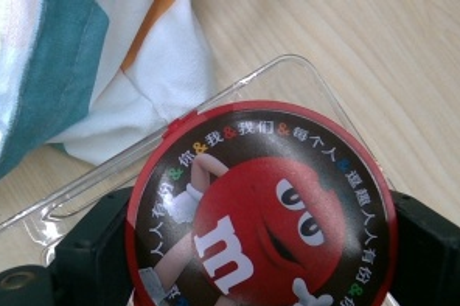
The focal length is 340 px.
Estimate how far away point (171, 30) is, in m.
0.18
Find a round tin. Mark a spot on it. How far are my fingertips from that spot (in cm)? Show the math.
Where the fingertips would meet: pixel (249, 206), depth ≈ 11.2 cm
Round tin: pixel (261, 235), depth ≈ 7.4 cm
Forward = object depth - fingertip depth = 7.4 - 11.2 = -3.8 cm
Right of the fingertips ≈ 0.0 cm
Down from the fingertips ≈ 0.4 cm
Straight-line distance = √(forward² + right² + down²) = √((-3.8)² + 0.0² + 0.4²) = 3.8 cm
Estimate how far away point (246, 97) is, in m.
0.21
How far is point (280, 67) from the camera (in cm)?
21.6
